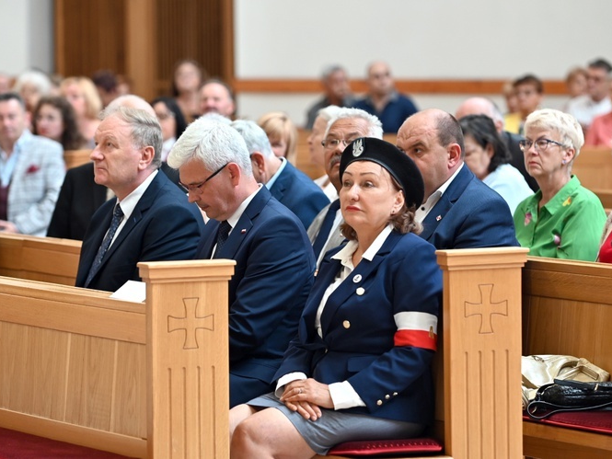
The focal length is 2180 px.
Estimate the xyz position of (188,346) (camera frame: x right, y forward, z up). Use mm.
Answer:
(-316, 5868, -314)

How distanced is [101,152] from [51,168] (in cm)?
522

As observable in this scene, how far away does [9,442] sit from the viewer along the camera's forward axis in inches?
252

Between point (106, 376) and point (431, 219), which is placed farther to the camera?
point (431, 219)

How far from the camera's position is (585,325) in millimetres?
7079

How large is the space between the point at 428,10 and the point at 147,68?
5.53 m

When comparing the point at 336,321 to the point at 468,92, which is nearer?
the point at 336,321

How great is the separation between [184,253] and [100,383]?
1783mm

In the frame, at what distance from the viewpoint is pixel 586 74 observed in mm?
19602

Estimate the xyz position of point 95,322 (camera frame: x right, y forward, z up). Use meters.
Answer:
(-0.60, 6.27, -0.27)

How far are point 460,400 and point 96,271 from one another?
2188 millimetres

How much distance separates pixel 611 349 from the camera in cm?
695

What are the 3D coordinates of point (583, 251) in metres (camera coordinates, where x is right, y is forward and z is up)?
(1.06, 8.33, -0.08)

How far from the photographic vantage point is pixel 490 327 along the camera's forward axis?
6299 mm

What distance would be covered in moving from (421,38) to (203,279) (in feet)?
58.4

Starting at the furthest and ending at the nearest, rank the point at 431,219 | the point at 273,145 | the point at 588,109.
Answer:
the point at 588,109 → the point at 273,145 → the point at 431,219

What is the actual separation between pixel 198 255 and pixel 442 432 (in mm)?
1548

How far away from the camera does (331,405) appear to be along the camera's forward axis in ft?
20.5

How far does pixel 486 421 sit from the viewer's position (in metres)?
6.34

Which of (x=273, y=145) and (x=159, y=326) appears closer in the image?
(x=159, y=326)

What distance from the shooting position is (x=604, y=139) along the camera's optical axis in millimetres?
16774

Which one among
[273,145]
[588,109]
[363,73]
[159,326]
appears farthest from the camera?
[363,73]

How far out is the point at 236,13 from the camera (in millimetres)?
25362
